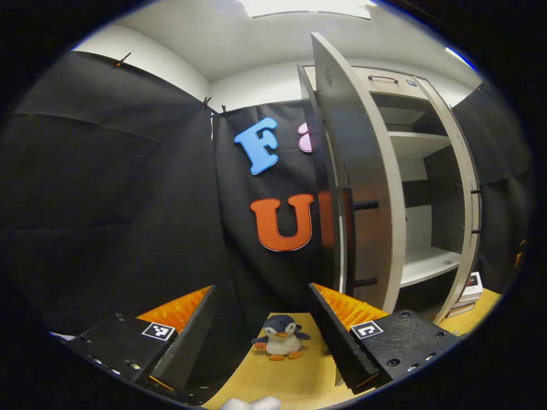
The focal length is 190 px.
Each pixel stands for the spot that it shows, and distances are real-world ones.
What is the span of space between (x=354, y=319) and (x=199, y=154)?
99.6cm

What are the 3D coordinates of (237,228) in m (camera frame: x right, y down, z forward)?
(-0.207, 0.155, 1.024)

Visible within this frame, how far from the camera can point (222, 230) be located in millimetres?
999

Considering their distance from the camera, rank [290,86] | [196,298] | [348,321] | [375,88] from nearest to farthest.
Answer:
[348,321] → [196,298] → [375,88] → [290,86]

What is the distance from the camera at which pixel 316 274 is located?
95.1 centimetres

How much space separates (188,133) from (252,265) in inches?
35.65

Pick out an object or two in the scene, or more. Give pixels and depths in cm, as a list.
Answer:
- toy penguin (279, 344): 46.9 cm

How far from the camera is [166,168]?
0.68m

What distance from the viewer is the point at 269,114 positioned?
3.373ft

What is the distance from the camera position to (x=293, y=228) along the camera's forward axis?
3.284 feet

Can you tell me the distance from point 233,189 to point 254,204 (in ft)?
0.52

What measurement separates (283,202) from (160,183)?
0.65m

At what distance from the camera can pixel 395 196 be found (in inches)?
5.69

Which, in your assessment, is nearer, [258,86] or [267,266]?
[267,266]

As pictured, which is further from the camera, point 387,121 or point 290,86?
point 290,86

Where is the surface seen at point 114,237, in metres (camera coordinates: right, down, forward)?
(-0.536, 0.124, 0.432)

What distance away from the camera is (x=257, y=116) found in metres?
1.04

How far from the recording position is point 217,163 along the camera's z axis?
1023mm
